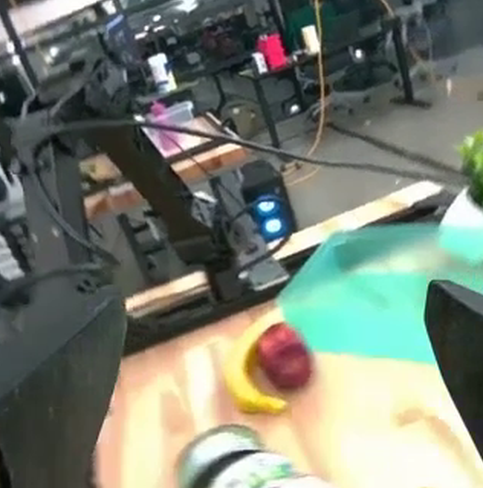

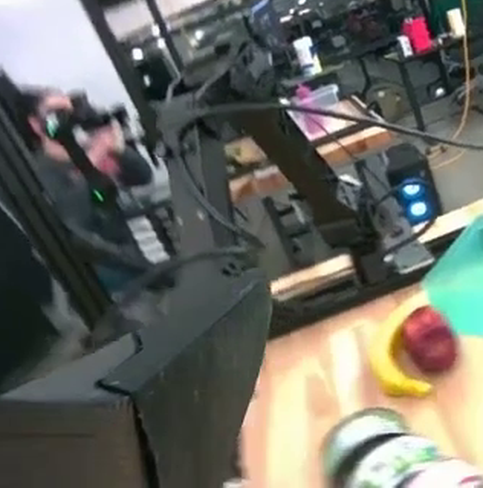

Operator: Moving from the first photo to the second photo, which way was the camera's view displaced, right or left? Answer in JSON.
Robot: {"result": "left"}
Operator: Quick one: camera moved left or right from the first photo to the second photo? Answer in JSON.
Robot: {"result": "left"}
